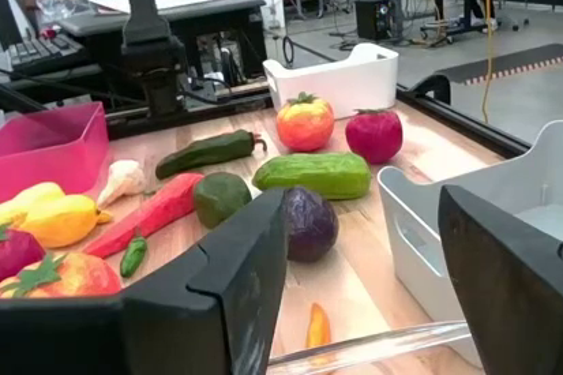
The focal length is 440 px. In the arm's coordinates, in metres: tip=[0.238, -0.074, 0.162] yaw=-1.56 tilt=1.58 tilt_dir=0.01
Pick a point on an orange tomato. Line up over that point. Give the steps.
Orange tomato: at (306, 116)
Going straight down, the gripper lands: below the image
Offset right in the image ≈ -0.046 m
Offset up in the image ≈ 0.425 m
Image right, in the arm's axes = (cos(yaw), sin(yaw)) = (cos(-1.56), sin(-1.56)) = (0.011, -1.000)
Image up, in the arm's axes = (-sin(yaw), cos(yaw)) = (1.000, 0.011)
Move = offset right · image right + offset up · image up = -0.046 · (0.011, -1.000) + 0.425 · (1.000, 0.011) = (0.424, 0.051) m
New position = tip + move = (0.238, -0.074) + (0.424, 0.051) = (0.662, -0.023) m
Length of the move = √(0.424² + 0.051²) = 0.427 m
Lined up before the move (within 0.02 m)? 0.427 ≥ 0.02, so no
